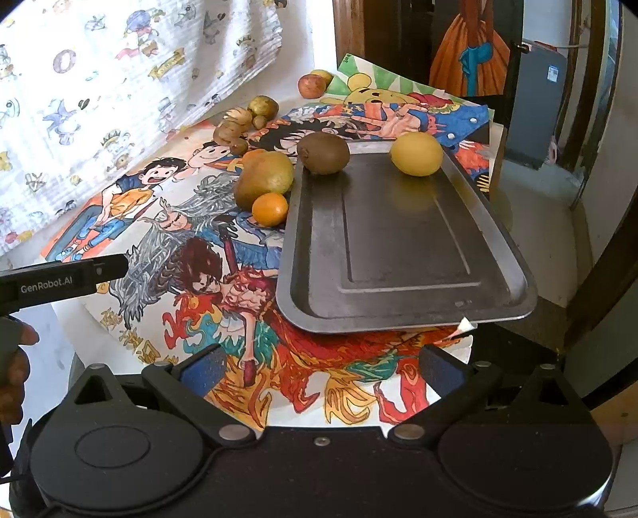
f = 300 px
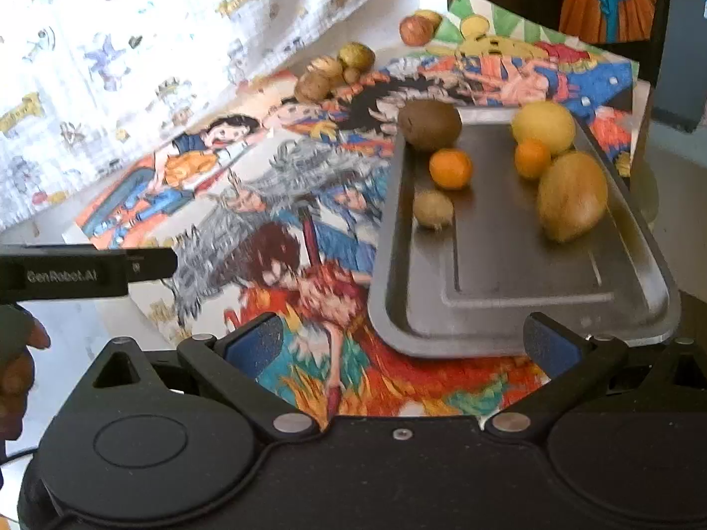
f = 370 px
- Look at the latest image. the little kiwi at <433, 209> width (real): 3.0cm
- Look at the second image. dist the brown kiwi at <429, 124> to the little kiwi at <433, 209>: 10.2cm
